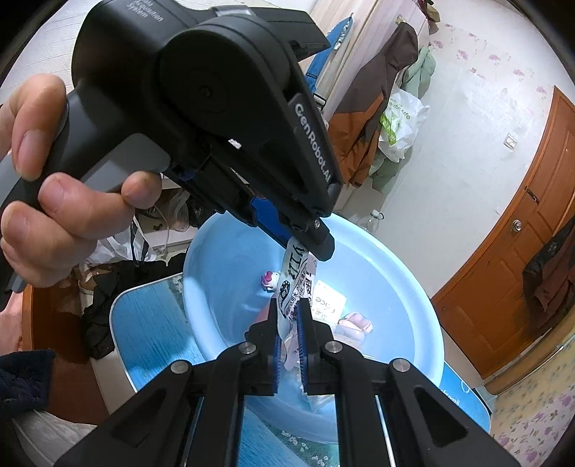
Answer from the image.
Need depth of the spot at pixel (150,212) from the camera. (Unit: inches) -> The spot at pixel (150,212) sits about 37.9 in away.
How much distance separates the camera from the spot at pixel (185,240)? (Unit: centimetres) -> Roughly 96.8 cm.
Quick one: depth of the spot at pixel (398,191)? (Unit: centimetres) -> Maybe 140.1 cm.
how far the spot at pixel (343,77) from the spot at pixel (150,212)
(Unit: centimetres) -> Close to 114.9 cm.
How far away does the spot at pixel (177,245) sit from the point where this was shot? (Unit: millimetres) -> I'd estimate 944 mm.
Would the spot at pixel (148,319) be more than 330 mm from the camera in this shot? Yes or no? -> No.
